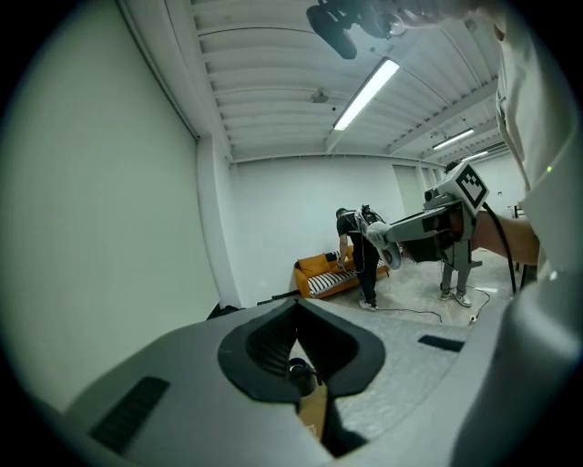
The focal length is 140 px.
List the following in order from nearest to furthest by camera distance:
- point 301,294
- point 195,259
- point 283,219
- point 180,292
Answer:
1. point 180,292
2. point 195,259
3. point 301,294
4. point 283,219

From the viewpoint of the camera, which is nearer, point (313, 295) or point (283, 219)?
point (313, 295)

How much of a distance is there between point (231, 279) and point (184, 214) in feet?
2.68

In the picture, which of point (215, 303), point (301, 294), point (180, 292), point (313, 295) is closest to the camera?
point (180, 292)

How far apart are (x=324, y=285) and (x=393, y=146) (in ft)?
12.60

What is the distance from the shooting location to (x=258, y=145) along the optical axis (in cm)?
231.5

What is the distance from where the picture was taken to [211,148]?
136.1 centimetres

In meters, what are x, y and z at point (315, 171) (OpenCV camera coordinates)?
(0.500, -1.298, 2.771)

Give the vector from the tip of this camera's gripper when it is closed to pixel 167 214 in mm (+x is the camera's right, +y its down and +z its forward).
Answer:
(-871, -177, 644)

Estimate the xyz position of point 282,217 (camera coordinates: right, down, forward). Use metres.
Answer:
(-0.178, -0.290, 2.600)

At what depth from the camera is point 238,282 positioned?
153.6 centimetres

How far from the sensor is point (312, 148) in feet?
8.58

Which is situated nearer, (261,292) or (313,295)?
(313,295)

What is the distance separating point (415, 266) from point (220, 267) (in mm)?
3557

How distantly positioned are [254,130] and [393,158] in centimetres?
403.2

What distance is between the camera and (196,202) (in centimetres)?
125.5

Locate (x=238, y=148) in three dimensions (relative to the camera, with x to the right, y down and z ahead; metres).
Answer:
(-1.011, -1.586, 2.246)

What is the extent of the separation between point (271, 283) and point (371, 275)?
1744 millimetres

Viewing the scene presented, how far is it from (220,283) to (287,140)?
103.09 inches

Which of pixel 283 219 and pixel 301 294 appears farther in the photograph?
pixel 283 219

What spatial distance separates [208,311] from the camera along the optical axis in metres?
1.02

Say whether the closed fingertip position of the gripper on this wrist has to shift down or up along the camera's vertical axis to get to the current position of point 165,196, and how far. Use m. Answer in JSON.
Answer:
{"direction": "up", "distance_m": 0.308}

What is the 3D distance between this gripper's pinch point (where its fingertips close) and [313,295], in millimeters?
2109

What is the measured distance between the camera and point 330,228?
2787 mm

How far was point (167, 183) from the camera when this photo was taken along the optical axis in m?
0.77

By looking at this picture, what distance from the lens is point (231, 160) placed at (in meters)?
2.25

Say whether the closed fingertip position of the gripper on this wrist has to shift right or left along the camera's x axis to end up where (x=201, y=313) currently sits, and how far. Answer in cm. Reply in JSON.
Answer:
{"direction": "left", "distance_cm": 74.5}
